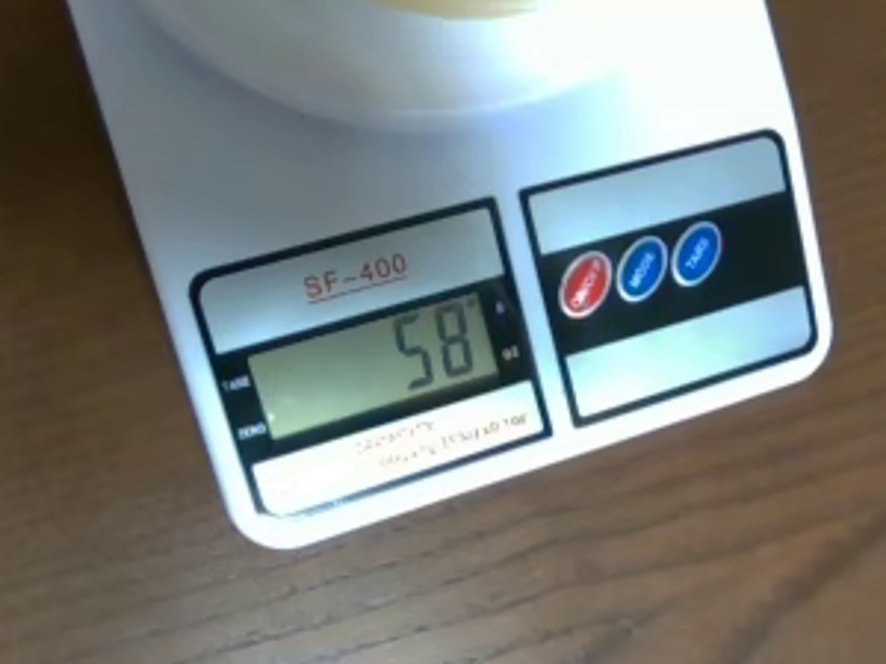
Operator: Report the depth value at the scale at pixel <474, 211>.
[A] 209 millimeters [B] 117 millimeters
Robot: [A] 209 millimeters
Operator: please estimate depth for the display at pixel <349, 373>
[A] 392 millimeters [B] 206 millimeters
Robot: [B] 206 millimeters
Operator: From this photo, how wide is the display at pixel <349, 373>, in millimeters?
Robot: 18 millimeters
